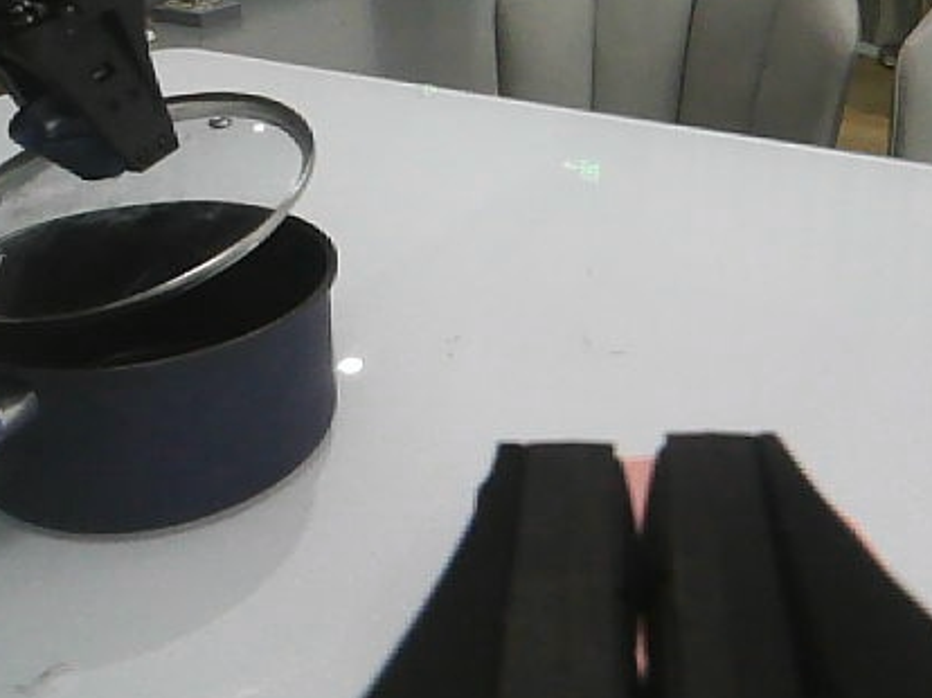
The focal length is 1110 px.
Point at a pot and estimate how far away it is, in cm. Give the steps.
Pixel: (147, 415)
Edges: (108, 311), (155, 528)
Size in pixels = sqrt((155 - 108)^2 + (528 - 311)^2) = 222 px
Physical size ≈ 9.5 cm
Depth = focal length * physical size / size in pixels = 1110 * 9.5 / 222 = 47.5 cm
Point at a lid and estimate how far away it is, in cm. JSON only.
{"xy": [41, 244], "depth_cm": 50.3}
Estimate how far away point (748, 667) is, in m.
0.106
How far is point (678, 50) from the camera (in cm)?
148.8
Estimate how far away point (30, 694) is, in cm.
39.3
